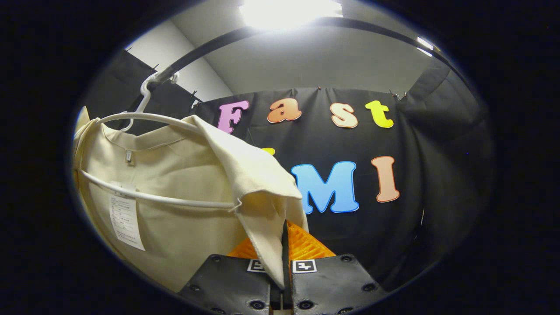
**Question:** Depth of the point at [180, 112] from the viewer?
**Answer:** 92 cm or so.

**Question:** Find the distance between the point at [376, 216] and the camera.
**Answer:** Estimated at 53 cm.

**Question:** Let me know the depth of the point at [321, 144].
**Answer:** Somewhere near 73 cm.

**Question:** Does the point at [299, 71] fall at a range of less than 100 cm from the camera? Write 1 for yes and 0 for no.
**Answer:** 0

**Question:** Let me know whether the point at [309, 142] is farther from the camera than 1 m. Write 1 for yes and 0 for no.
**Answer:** 0

